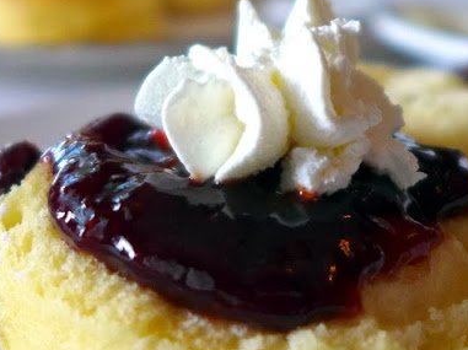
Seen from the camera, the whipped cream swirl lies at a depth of 16 cm.
